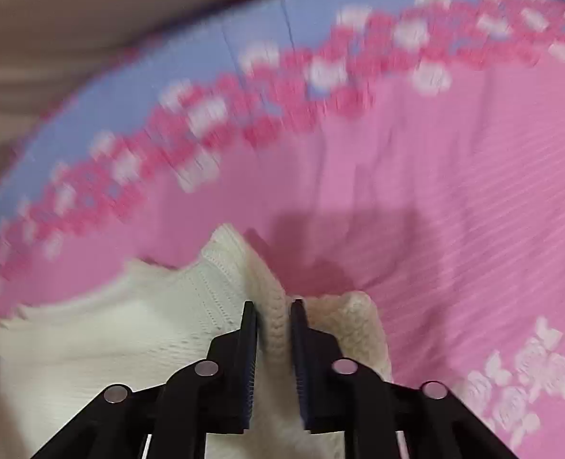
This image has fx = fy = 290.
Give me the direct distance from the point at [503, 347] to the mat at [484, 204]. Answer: In the real scene, the point at [503, 347] and the mat at [484, 204] are separated by 75 mm, point to point.
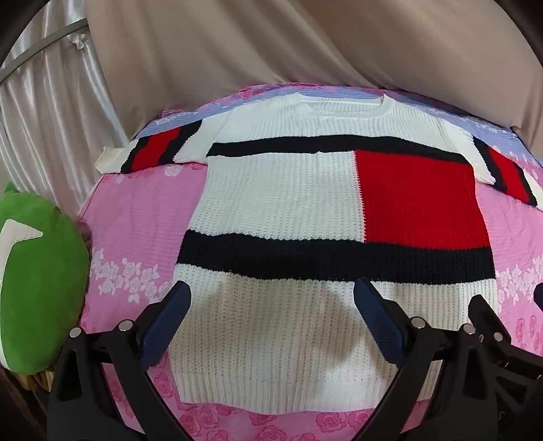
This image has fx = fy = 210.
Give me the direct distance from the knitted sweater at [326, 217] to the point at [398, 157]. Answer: In the real scene, the knitted sweater at [326, 217] and the point at [398, 157] are separated by 172 mm, point to point.
